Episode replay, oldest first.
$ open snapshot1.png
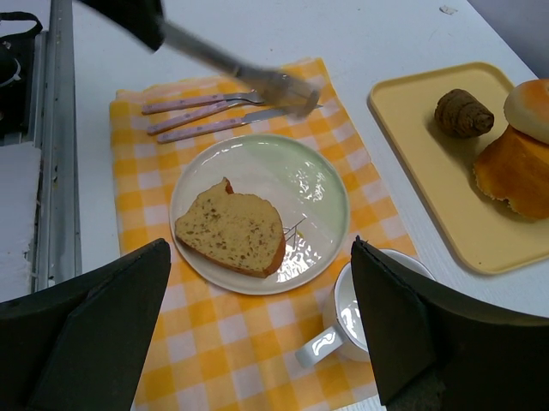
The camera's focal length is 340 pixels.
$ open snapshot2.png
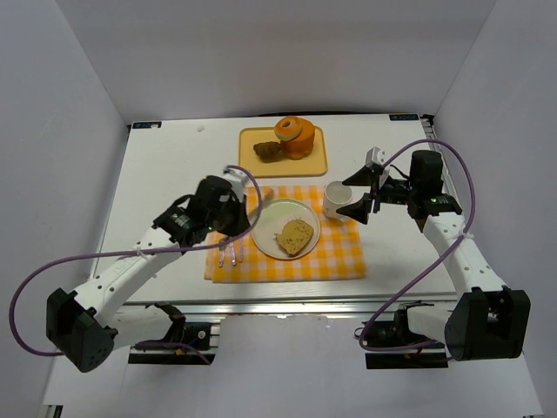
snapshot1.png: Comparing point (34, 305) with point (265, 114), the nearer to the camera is point (34, 305).
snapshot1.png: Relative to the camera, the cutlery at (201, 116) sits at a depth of 46.5 cm.
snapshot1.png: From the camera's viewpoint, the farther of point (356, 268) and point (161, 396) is point (161, 396).
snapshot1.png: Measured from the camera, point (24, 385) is 6.5 cm away.
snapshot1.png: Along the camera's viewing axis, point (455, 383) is 6.7 cm out.
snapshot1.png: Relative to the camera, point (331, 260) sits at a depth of 36.8 cm.
